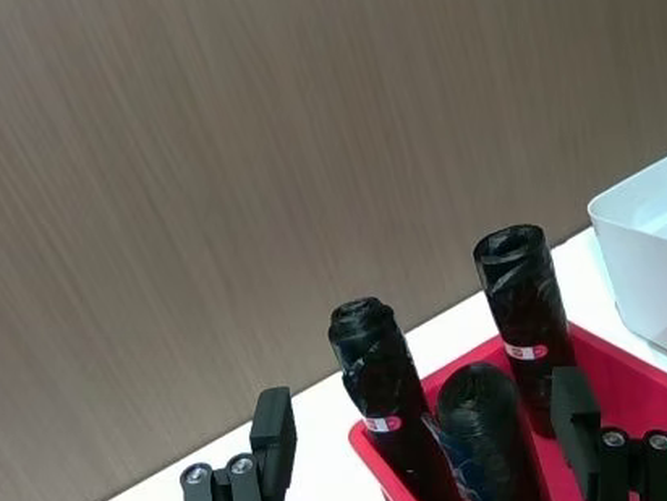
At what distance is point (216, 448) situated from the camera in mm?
592

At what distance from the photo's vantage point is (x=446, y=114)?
60.4 centimetres

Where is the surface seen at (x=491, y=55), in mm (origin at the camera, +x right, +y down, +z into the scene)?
(156, -192, 605)

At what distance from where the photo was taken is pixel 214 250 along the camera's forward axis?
554mm

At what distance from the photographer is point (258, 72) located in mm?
527

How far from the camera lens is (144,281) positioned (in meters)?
0.540

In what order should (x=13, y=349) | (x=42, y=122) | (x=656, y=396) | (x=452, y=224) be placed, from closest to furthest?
(x=656, y=396) < (x=42, y=122) < (x=13, y=349) < (x=452, y=224)

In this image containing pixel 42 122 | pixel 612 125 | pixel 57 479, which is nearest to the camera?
pixel 42 122

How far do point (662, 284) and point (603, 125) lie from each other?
0.968 feet

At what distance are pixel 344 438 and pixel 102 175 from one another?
0.935 ft

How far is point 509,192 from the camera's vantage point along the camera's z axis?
25.80 inches

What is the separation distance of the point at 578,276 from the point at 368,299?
1.094 feet

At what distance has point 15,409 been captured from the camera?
52.9cm

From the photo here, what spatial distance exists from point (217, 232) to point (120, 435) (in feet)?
0.613

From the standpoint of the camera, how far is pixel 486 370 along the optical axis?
0.930 ft

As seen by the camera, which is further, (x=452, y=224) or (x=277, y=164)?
(x=452, y=224)

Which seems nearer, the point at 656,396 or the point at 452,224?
the point at 656,396

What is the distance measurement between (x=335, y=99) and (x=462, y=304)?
0.254 metres

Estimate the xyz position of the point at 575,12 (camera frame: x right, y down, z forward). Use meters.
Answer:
(0.254, -0.249, 0.629)

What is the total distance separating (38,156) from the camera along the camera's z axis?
485 mm

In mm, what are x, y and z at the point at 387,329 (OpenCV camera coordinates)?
(32, 45, 375)

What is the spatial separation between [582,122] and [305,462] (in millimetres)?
447

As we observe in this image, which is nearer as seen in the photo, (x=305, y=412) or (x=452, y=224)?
(x=305, y=412)
